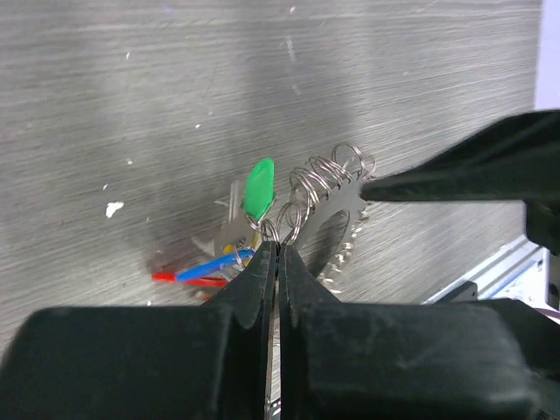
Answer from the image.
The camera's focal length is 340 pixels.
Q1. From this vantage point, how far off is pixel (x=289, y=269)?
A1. Roughly 10.8 centimetres.

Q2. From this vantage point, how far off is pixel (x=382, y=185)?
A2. Roughly 14.4 centimetres.

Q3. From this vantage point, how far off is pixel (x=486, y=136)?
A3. Roughly 14.7 centimetres.

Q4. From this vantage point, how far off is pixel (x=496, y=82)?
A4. Roughly 38.3 centimetres.

